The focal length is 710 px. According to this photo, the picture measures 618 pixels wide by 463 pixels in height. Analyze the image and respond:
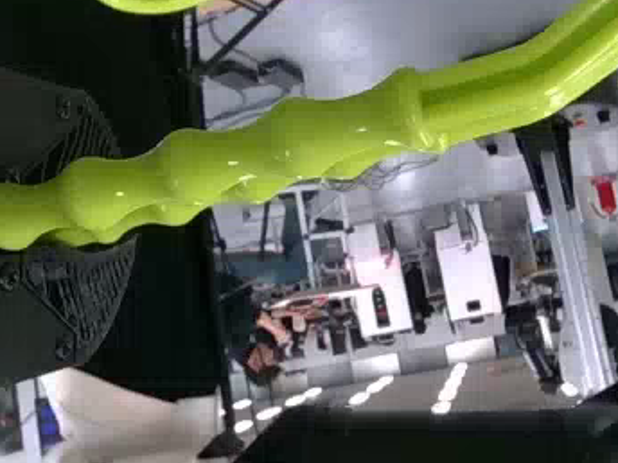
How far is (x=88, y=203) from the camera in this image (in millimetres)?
145

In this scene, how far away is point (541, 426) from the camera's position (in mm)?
429

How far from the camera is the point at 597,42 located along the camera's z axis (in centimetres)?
13.1

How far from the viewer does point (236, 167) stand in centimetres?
14.2

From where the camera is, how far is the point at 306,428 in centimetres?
46.9

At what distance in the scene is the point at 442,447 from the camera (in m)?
0.440

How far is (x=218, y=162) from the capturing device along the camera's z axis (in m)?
0.142

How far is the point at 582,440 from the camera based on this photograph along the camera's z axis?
41.0cm

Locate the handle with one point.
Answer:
(399, 112)
